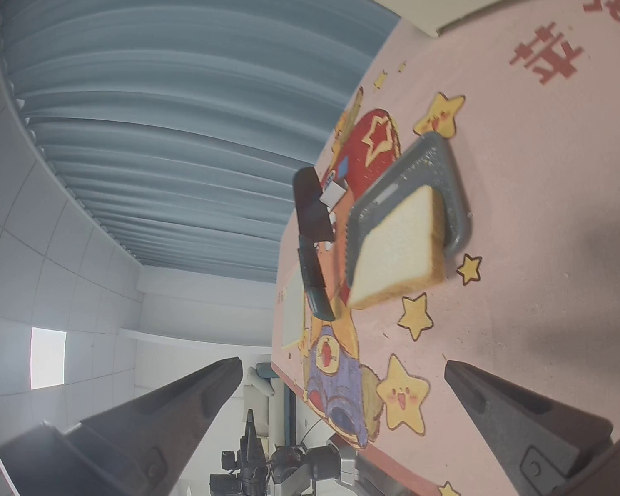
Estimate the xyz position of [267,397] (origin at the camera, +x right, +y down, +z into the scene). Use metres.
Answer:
(-0.751, 2.339, 2.999)

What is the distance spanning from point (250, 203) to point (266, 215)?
0.209m

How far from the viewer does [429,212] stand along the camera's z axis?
127 millimetres

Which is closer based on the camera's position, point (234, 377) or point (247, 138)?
point (234, 377)

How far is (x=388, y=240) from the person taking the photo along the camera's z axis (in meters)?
0.165

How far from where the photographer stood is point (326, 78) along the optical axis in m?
0.768

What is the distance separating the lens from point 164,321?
10.930 ft

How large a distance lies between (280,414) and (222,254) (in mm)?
2571

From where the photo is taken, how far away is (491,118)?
0.100 metres

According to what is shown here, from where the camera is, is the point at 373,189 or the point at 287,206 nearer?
the point at 373,189

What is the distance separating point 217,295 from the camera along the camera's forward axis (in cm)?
369.4

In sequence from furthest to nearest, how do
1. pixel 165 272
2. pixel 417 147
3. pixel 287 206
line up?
pixel 165 272
pixel 287 206
pixel 417 147

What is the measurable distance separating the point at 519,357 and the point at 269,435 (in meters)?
4.016

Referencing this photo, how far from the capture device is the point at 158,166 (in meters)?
1.281

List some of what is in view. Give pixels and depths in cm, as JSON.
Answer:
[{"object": "tray", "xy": [454, 194], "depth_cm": 12.4}]

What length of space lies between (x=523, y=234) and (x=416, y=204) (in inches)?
3.05

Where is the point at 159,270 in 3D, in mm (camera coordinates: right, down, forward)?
(-2674, 362, 3491)

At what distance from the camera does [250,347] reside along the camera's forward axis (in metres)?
3.268
